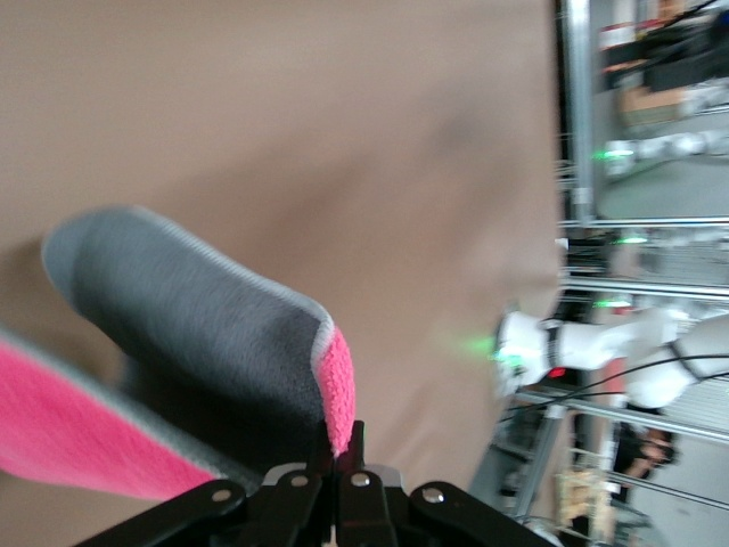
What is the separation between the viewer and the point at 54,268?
0.28 m

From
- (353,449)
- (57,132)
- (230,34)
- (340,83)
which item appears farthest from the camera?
(340,83)

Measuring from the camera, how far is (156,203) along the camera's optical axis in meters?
0.40

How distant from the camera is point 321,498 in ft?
0.39

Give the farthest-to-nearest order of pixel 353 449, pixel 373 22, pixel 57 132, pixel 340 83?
1. pixel 373 22
2. pixel 340 83
3. pixel 57 132
4. pixel 353 449

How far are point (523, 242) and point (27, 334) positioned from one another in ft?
3.99

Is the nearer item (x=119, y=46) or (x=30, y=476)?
(x=30, y=476)

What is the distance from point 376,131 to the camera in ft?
2.16

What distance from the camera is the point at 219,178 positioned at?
44.6 cm

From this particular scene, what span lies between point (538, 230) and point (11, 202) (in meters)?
1.37

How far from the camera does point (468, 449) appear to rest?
1.04 meters

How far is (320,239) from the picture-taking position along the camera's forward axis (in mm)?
575

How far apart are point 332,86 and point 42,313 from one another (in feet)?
1.37

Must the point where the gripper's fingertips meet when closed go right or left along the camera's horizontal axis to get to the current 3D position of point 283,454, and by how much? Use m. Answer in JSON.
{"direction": "left", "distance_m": 0.033}

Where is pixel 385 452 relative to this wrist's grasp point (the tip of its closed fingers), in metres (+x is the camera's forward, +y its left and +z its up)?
(0.574, -0.040, -0.230)

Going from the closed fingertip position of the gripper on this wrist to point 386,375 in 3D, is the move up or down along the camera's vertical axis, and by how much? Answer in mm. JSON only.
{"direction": "down", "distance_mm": 97}

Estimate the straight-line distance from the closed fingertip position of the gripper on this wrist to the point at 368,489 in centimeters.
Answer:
5.3

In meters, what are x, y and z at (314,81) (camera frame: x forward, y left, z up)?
(0.547, 0.066, 0.245)

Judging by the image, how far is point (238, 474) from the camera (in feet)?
0.59

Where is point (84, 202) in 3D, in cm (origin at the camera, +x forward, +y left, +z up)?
(34.7, 22.5, 6.0)

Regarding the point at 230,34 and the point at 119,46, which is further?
the point at 230,34

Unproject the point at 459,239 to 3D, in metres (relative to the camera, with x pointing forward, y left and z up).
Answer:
(0.929, -0.192, 0.081)

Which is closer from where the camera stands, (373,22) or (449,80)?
(373,22)

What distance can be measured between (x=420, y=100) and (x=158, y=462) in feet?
2.33

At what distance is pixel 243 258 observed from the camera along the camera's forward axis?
47.7cm

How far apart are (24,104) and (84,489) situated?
0.30 m

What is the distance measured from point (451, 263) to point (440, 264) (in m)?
0.05
